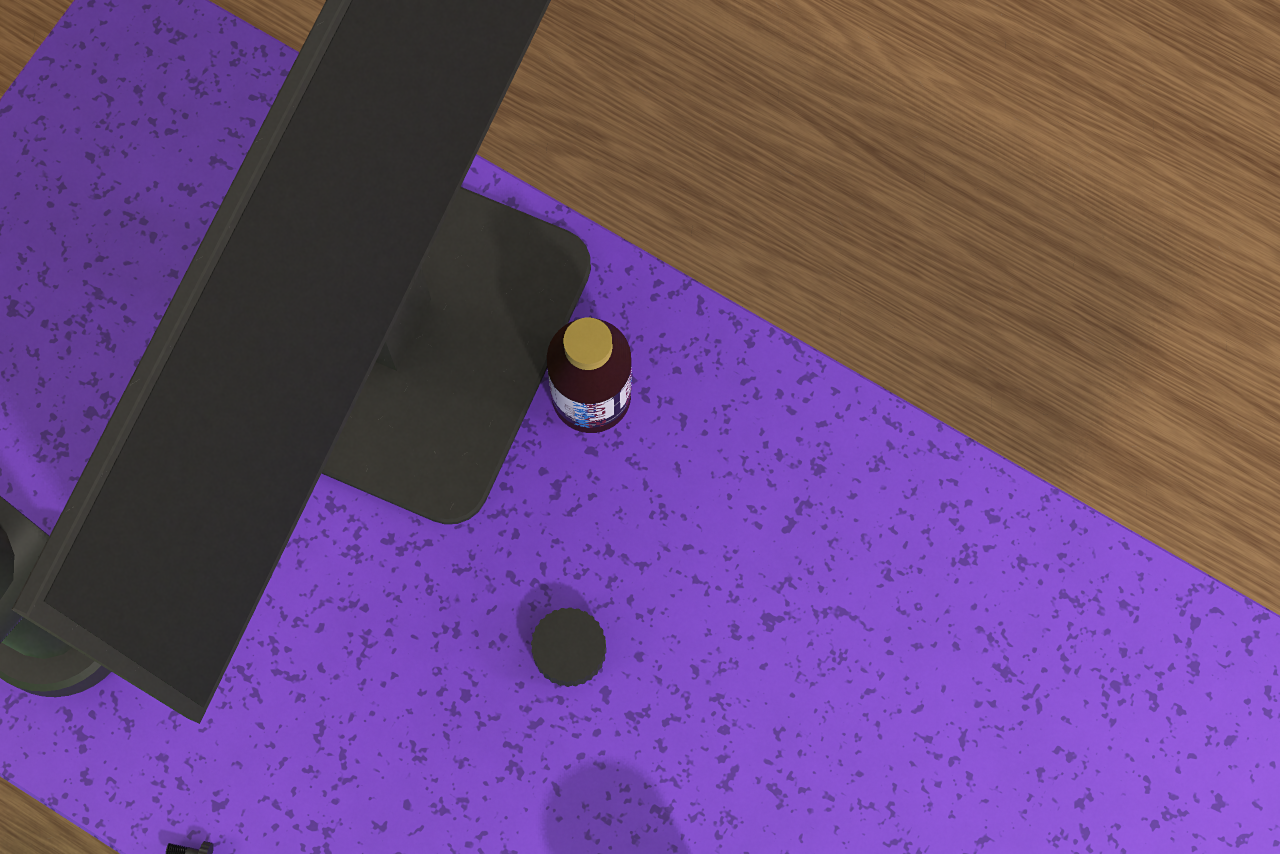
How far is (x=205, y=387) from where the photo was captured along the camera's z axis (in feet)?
3.22

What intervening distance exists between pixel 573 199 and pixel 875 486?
3.518 feet

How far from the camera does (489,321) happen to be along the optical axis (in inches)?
55.31

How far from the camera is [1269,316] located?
235.7 centimetres

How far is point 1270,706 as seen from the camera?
1350 mm

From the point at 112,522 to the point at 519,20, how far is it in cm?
48.9

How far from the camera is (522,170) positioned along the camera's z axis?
7.869ft

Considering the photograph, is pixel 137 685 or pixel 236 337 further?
pixel 137 685

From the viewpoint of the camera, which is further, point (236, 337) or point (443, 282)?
point (443, 282)

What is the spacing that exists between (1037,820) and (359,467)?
1.624ft

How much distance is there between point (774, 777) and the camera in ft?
4.38

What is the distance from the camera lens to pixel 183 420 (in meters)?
0.97

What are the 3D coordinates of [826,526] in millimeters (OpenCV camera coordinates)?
(123, 66, 1379)

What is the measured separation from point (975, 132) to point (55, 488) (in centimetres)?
134.4

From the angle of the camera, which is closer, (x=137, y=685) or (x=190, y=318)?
(x=190, y=318)

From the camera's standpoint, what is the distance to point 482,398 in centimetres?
139.1

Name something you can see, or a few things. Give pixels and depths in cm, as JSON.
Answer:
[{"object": "bottle", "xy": [589, 374], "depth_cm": 130.0}, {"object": "monitor", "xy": [312, 342], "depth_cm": 112.9}]

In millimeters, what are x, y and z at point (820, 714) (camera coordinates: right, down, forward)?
(117, 186, 1347)
